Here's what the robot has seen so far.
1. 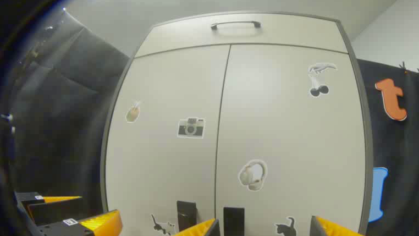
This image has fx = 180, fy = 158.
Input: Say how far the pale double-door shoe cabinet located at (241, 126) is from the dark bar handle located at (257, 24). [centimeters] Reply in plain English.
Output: ~31 cm
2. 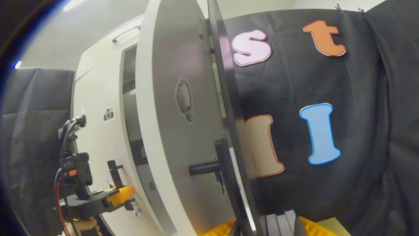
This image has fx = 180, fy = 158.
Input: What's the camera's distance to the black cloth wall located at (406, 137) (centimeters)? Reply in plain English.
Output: The camera is 37 cm from the black cloth wall located at (406, 137).
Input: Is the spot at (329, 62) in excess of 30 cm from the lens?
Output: Yes
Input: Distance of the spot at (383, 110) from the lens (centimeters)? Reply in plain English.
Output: Its depth is about 50 cm.
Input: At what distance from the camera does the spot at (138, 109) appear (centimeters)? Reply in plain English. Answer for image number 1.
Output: 36 cm from the camera.
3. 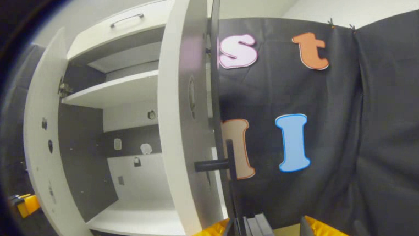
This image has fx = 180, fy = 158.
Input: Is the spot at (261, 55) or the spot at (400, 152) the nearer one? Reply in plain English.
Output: The spot at (400, 152), it seems.
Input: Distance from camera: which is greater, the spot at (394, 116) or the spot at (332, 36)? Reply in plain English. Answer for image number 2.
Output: the spot at (332, 36)
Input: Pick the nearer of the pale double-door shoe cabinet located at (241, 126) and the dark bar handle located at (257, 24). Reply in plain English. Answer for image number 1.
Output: The pale double-door shoe cabinet.
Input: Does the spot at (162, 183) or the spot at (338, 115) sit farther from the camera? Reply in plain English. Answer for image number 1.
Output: The spot at (162, 183) is deeper.
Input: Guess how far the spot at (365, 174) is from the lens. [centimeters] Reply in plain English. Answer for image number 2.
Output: It's 50 cm away.
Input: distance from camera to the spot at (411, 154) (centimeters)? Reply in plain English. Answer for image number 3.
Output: It's roughly 32 cm from the lens.
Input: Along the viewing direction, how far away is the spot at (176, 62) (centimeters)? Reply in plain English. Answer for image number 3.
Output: Its depth is about 11 cm.
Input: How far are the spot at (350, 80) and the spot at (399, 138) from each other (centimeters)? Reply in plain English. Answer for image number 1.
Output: ~62 cm
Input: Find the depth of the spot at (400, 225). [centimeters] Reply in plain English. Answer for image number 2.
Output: I'd say 29 cm.
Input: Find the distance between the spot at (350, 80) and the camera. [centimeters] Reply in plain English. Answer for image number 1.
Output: It's roughly 25 cm from the lens.
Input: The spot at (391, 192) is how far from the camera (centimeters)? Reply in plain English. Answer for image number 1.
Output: 38 cm, roughly.
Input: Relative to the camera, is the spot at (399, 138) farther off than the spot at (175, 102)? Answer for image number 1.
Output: Yes
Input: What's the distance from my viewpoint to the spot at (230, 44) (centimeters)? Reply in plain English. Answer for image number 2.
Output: Around 77 cm.
